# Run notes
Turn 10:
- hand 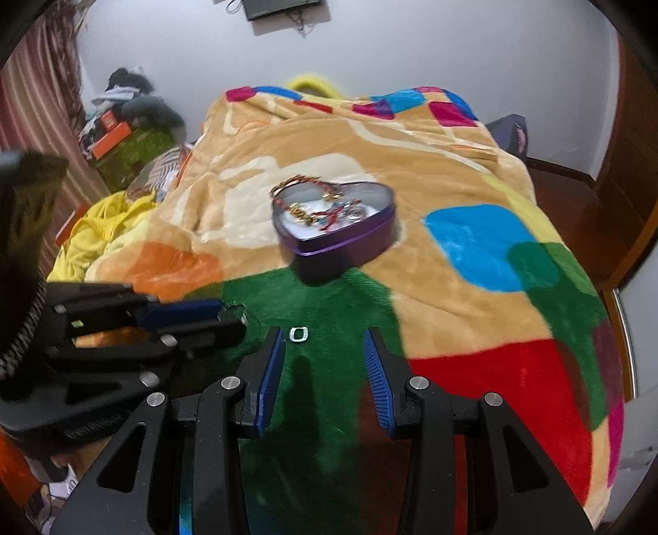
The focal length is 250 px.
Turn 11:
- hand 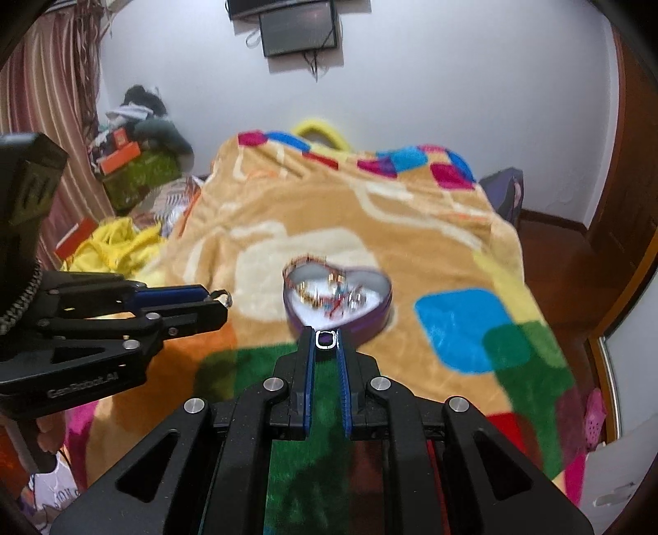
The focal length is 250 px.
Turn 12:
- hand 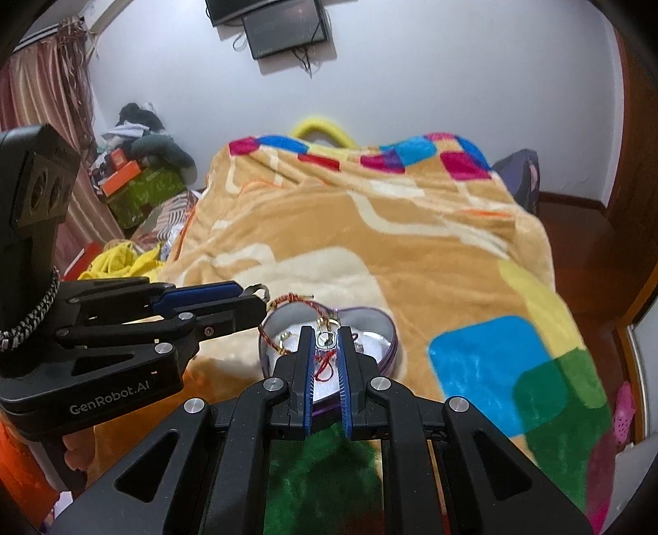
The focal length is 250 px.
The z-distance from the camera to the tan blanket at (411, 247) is 261mm.
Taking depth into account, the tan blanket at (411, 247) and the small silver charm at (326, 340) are 142mm apart.
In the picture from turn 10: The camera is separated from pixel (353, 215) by 188mm.
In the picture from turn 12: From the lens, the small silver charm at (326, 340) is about 186mm away.
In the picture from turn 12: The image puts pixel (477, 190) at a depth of 448mm.
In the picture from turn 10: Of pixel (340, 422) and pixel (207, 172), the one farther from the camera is pixel (207, 172).
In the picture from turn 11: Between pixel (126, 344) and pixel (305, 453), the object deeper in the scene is pixel (305, 453).
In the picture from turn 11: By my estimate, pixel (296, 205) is 365mm from the camera.
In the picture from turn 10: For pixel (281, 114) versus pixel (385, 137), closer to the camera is pixel (385, 137).
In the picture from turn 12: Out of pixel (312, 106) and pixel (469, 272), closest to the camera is pixel (469, 272).
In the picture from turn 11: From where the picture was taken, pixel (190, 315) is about 123mm away.
